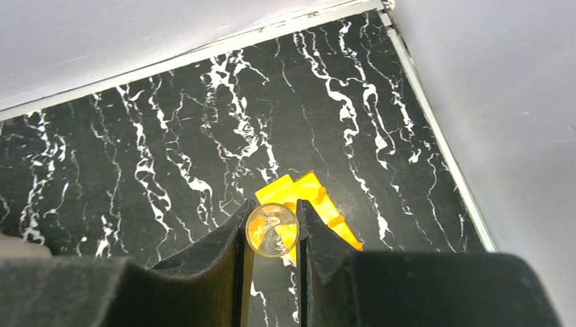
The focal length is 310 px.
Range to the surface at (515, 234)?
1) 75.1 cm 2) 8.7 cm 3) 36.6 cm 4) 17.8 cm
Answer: 3)
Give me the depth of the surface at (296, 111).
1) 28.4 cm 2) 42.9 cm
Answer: 2)
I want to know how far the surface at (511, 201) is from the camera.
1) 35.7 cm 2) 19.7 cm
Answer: 1)
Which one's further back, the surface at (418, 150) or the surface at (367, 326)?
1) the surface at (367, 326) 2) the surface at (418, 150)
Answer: 2)
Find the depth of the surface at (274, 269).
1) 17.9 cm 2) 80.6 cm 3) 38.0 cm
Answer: 3)
